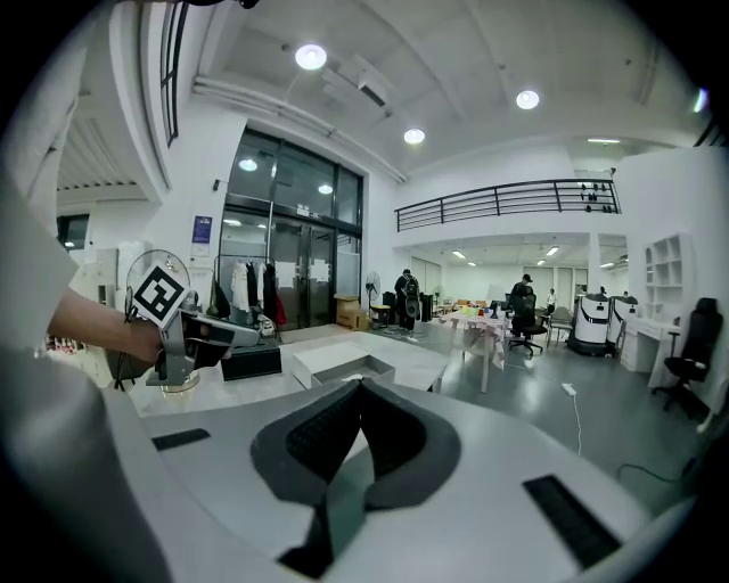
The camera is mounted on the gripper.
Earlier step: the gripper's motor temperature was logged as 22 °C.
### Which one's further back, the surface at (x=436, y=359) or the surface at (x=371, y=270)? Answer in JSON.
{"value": "surface at (x=371, y=270)"}

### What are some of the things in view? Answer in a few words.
Tables, office chairs, hanging clothes, cardboard boxes, fans, ceiling lamps, people

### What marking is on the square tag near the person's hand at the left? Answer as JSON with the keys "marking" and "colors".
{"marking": "blocky square marker pattern", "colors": ["black", "white"]}

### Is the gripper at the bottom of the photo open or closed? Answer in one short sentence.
The gripper looks closed or nearly closed, with its fingertips meeting.

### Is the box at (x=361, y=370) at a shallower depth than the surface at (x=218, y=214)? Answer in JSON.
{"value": true}

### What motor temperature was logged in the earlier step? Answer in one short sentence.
The motor temperature was logged as 22 °C.

